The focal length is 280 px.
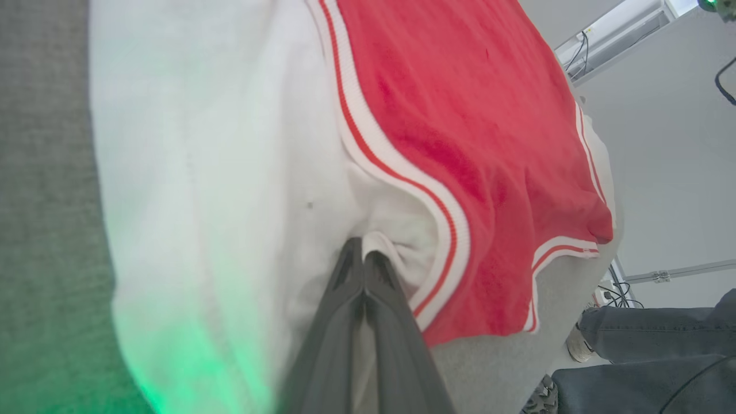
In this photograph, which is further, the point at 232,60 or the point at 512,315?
the point at 512,315

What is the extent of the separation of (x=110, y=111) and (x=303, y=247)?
2.23 inches

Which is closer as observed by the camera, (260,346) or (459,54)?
(260,346)

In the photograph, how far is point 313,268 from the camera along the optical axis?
85mm

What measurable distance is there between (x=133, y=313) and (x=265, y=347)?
0.029 m

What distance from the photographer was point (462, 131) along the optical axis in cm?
12.5

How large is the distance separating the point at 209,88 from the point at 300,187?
36mm

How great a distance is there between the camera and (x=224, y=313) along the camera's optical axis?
0.067 m

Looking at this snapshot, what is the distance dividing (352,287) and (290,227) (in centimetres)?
2.4

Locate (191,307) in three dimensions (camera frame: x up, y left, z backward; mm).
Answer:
(-25, 40, -63)

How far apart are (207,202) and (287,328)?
0.038 meters

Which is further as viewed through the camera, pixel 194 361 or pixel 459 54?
pixel 459 54

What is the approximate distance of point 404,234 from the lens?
0.321 feet

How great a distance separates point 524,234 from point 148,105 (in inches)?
6.18

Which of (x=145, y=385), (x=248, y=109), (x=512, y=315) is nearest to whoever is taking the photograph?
(x=145, y=385)

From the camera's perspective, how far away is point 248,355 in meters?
0.067

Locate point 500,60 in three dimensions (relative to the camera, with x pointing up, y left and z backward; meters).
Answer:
(0.095, -0.092, -0.191)

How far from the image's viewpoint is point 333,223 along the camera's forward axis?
91 mm

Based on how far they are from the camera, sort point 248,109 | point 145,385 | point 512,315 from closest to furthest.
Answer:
1. point 145,385
2. point 248,109
3. point 512,315

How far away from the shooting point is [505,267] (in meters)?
0.131

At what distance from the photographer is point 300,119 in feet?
0.292

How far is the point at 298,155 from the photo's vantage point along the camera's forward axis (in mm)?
86

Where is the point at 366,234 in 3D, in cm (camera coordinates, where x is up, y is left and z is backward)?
(-1.2, 0.0, -9.7)
